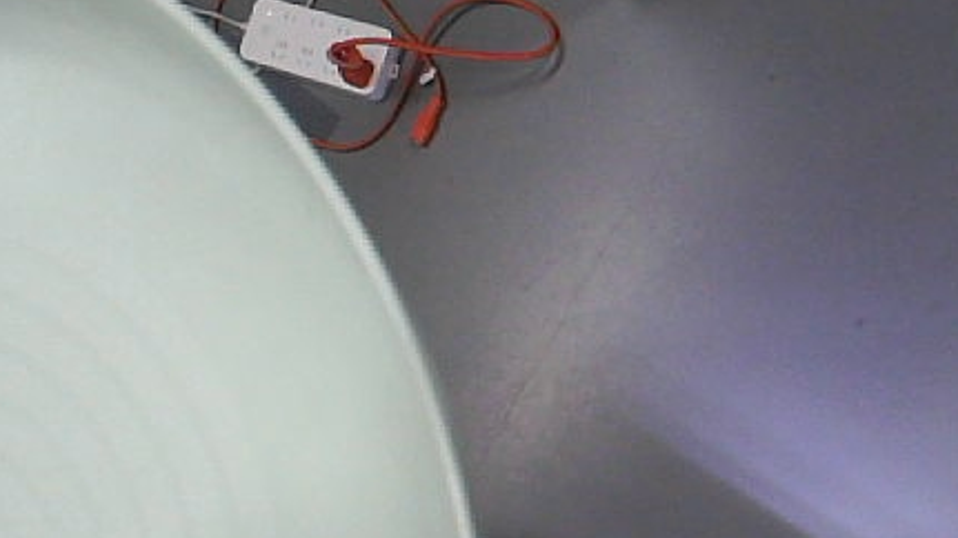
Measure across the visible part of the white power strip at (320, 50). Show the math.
Actual size ≈ 8.1 cm
Edges: (311, 81), (332, 13)
Apparent size = √((332 − 311)² + (81 − 13)²) = 71 px
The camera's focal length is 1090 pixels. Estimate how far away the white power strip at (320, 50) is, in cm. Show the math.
Distance = focal length × actual size / apparent size = 1090 × 8.1 / 71 = 124.4 cm
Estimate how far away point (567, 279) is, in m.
1.166
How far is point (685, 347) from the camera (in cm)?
110.2
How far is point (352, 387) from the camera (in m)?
0.146
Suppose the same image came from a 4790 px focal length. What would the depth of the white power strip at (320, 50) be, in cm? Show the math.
Distance = focal length × actual size / apparent size = 4790 × 8.1 / 71 = 546.5 cm
